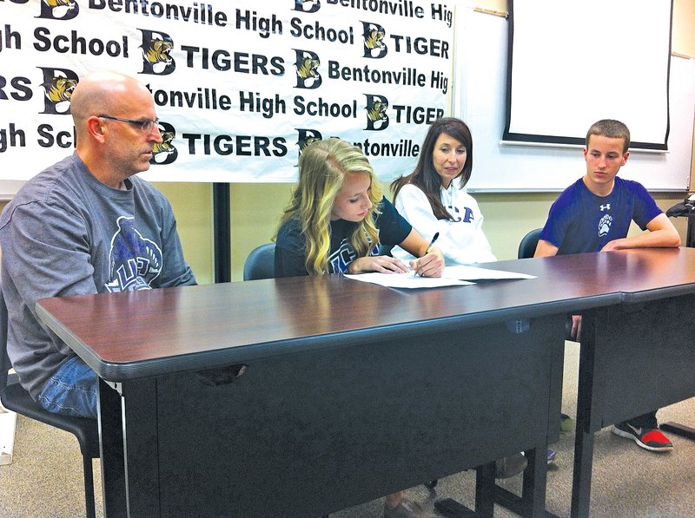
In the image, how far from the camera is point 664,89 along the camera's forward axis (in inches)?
163

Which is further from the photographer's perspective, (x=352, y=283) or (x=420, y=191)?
(x=420, y=191)

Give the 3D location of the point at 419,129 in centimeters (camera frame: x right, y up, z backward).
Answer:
(34, 61, -296)

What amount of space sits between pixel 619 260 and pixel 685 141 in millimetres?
3040

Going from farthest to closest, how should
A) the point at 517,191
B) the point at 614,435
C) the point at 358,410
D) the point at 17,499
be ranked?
the point at 517,191, the point at 614,435, the point at 17,499, the point at 358,410

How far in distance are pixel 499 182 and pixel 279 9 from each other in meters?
1.63

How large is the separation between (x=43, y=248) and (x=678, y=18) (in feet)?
14.6

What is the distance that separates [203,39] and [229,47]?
0.34ft

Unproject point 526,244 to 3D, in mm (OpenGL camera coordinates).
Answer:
(676, 56, -2377)

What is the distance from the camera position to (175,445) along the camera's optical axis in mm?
1018

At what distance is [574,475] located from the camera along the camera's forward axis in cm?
161

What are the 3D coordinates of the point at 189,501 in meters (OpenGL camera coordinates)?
(-0.26, -0.40, -1.04)

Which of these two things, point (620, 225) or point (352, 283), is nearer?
point (352, 283)

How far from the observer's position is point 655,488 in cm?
189

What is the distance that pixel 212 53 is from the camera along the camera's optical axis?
7.80 feet

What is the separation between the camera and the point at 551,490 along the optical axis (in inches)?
74.1

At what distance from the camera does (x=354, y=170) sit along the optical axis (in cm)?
168

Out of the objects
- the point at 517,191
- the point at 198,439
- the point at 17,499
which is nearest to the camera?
the point at 198,439

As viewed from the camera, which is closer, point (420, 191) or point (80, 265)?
point (80, 265)

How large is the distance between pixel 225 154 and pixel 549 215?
1259 mm

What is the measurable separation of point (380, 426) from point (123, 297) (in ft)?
1.91

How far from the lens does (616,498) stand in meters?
1.83

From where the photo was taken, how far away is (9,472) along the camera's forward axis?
196 cm
